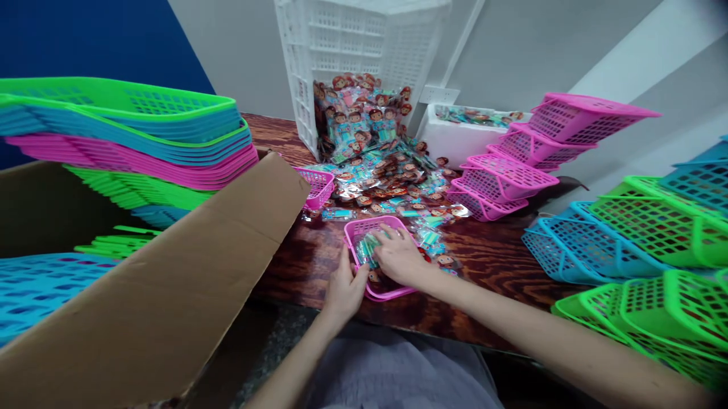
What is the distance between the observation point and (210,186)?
9.53 inches

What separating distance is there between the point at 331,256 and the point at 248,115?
4.304 ft

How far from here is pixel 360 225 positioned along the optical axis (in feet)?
1.412

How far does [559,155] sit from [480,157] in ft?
0.604

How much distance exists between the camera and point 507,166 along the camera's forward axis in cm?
50.2

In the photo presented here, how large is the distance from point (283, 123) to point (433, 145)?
901 millimetres

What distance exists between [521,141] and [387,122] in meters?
0.418

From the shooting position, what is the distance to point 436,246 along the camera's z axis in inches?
18.95

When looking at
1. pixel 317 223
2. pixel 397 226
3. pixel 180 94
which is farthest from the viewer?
pixel 317 223

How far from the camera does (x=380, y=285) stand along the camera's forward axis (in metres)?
0.362

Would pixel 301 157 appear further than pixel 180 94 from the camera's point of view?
Yes

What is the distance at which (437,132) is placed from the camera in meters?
0.687

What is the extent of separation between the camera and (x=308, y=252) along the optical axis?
1.463 ft

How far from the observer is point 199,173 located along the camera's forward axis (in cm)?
22.2

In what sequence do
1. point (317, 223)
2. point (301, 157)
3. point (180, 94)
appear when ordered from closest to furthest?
point (180, 94), point (317, 223), point (301, 157)

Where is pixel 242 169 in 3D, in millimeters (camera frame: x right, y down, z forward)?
(-189, -75, 289)

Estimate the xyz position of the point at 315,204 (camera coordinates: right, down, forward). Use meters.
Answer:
(-0.122, 0.000, 0.501)

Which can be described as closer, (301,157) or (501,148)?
(501,148)

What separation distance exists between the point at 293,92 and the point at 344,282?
88.8 cm

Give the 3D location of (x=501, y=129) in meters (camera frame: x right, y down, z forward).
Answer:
(0.504, -0.348, 0.623)

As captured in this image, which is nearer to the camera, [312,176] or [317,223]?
[317,223]

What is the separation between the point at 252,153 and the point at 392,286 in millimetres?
436

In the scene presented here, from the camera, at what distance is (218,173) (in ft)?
0.804
